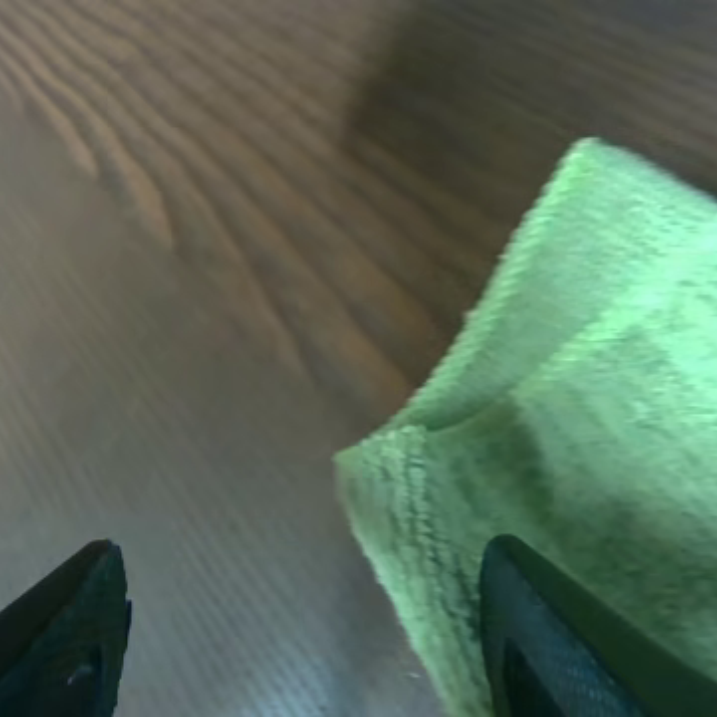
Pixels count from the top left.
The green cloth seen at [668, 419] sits 7cm from the gripper's fingertips.
